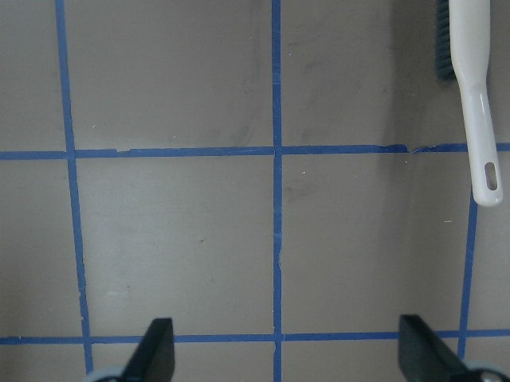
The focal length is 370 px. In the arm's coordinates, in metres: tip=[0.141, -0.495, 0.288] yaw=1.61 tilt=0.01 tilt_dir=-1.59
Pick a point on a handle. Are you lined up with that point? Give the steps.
Handle: at (486, 175)
Where the gripper would land: (268, 216)
Error right in the picture ≈ 0.213 m
Error up in the picture ≈ 0.051 m
Picture right, in the arm's axes = (cos(yaw), sin(yaw)) = (cos(1.61), sin(1.61)) = (-0.039, 0.999)
Picture up, in the arm's axes = (-sin(yaw), cos(yaw)) = (-0.999, -0.039)
Move = error right × picture right + error up × picture up = 0.213 × (-0.039, 0.999) + 0.051 × (-0.999, -0.039) = (-0.059, 0.211) m
Target = tip + move = (0.141, -0.495) + (-0.059, 0.211) = (0.082, -0.284) m
Distance to move = √((-0.059)² + 0.211²) = 0.219 m
Lined up (within 0.02 m)? 0.219 ≥ 0.02, so no
